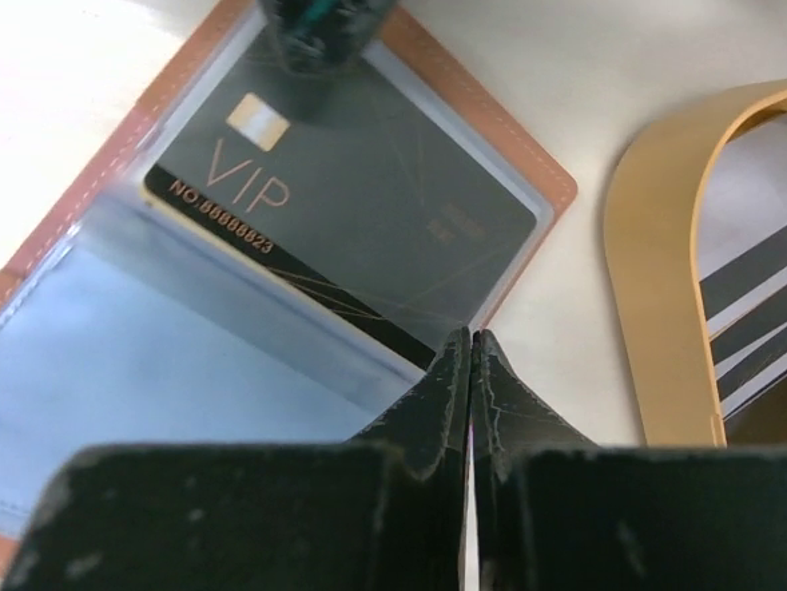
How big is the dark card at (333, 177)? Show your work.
Actual size ≈ 8.6 cm
Opposite edges: (210, 96), (496, 285)
Apparent size = sqrt((496 - 210)^2 + (285 - 96)^2) = 343 px
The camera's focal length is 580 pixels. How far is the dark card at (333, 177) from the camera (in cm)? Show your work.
Distance = focal length * actual size / apparent size = 580 * 8.6 / 343 = 14.5 cm
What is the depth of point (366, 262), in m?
0.15
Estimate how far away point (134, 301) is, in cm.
12.8
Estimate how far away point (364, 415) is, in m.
0.15
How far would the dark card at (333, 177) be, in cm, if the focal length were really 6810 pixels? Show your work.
Distance = focal length * actual size / apparent size = 6810 * 8.6 / 343 = 170.7 cm
